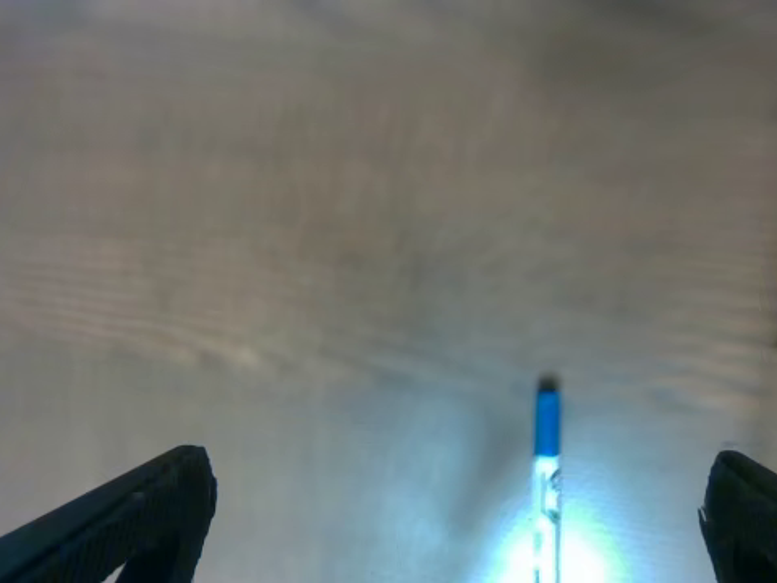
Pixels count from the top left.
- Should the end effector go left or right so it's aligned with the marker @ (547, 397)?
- Should be right.
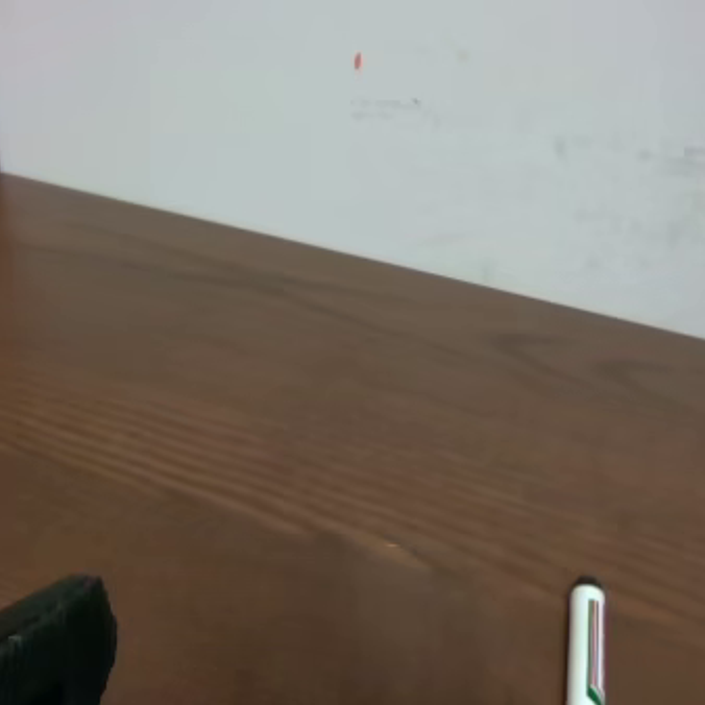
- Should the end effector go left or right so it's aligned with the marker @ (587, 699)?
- Should be right.
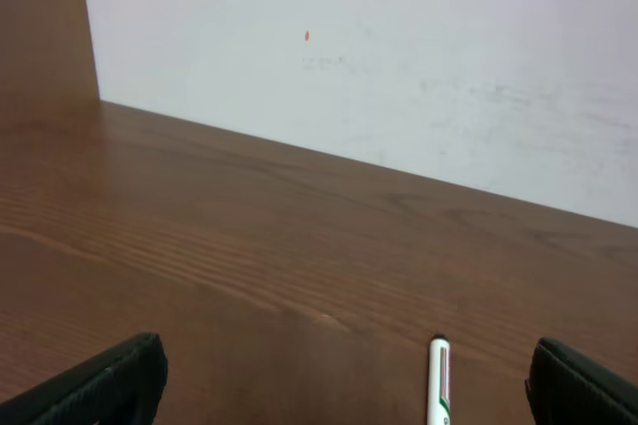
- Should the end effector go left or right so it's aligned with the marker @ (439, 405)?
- Should be right.
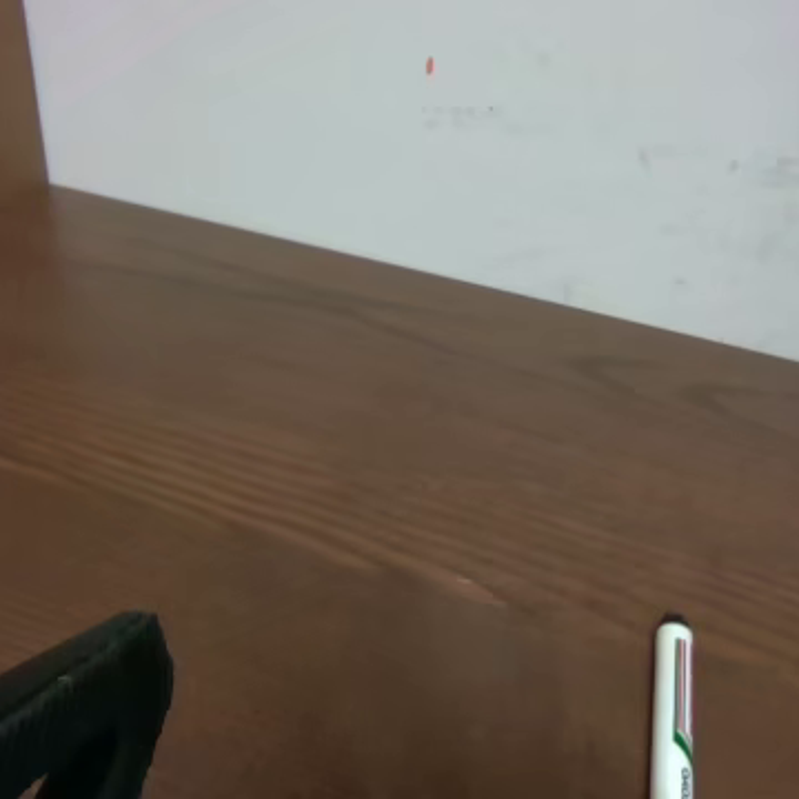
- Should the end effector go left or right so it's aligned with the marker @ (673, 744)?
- Should be right.
